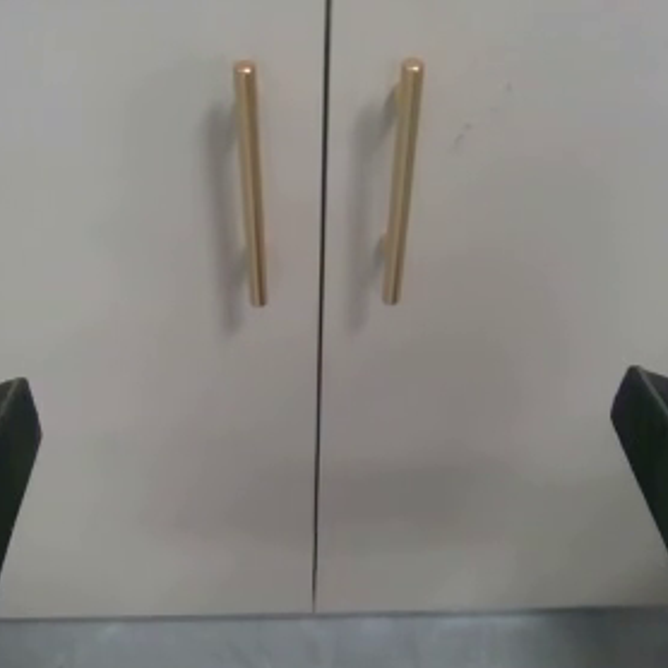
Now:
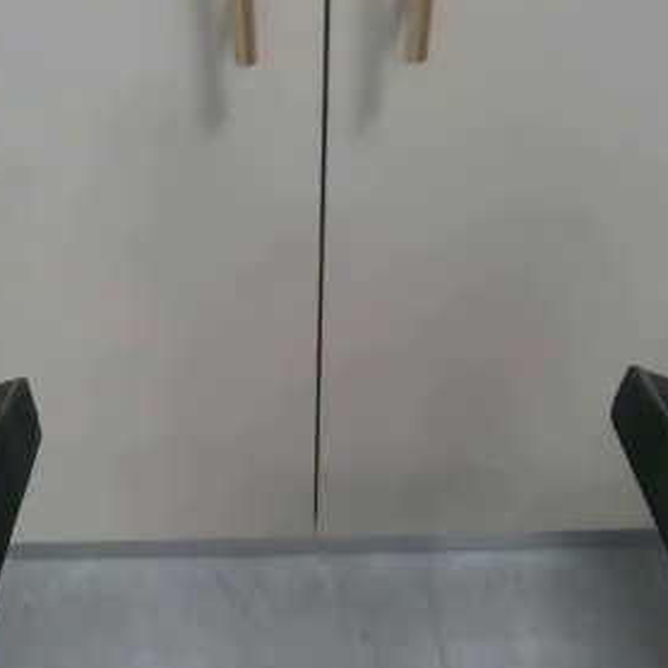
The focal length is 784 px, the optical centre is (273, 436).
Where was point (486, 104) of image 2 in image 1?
[451, 319]
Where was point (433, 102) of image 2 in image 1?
[409, 318]
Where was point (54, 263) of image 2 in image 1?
[100, 421]
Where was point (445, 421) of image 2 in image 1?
[425, 529]
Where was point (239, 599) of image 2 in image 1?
[246, 659]
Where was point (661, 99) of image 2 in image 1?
[590, 315]
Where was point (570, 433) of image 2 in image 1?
[531, 537]
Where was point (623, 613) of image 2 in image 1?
out of view
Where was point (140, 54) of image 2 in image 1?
[177, 288]
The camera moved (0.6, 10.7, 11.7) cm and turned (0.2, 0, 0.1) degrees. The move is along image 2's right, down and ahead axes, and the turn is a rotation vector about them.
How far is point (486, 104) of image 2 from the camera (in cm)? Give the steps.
Match in image 1: (451, 319)
Lens distortion: small
Corrected for the turn = (451, 319) rotated by (-0.2, 0, -0.1) degrees = (451, 321)
Shift in y = 321 - 104 = 217 px
Pixels from centre = 321 - 436 = -115 px
Depth = (focal length × move down - pixels from centre × move ahead) / shift = (784 × 10.7 - (-115) × 11.7) / 217 = (8388.8 - (-1345.5)) / 217 = 9734.3 / 217 = 44.9 cm
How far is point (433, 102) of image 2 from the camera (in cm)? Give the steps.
Match in image 1: (409, 318)
Lens distortion: small
Corrected for the turn = (409, 318) rotated by (-0.2, 0, -0.1) degrees = (409, 321)
Shift in y = 321 - 102 = 219 px
Pixels from centre = 321 - 436 = -115 px
Depth = (focal length × move down - pixels from centre × move ahead) / shift = (784 × 10.7 - (-115) × 11.7) / 219 = (8388.8 - (-1345.5)) / 219 = 9734.3 / 219 = 44.4 cm
